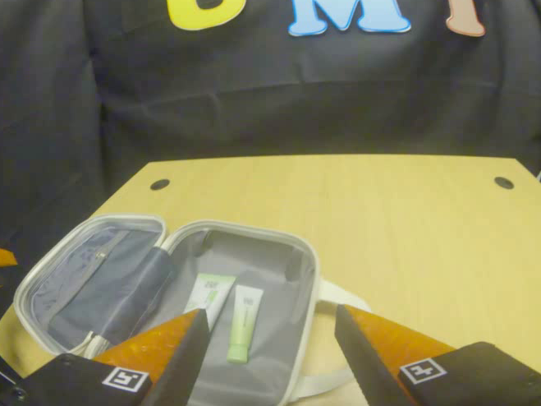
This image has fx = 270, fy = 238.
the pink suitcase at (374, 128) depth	Not in view
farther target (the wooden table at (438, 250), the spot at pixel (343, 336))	The wooden table at (438, 250)
